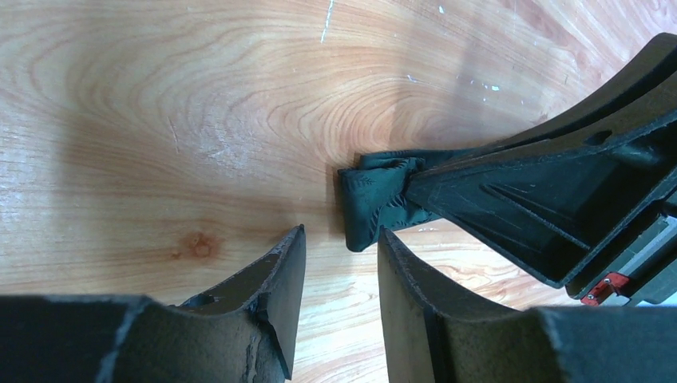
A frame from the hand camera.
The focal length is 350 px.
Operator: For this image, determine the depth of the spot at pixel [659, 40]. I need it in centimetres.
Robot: 13.6 centimetres
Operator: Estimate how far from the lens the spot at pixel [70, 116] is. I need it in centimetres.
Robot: 9.7 centimetres
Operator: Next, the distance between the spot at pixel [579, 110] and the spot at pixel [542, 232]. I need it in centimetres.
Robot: 5.5 centimetres
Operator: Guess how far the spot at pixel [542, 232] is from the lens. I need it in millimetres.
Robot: 154 millimetres
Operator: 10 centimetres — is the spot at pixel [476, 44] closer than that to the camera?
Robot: No
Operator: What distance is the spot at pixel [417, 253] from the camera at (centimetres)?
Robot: 21.0 centimetres
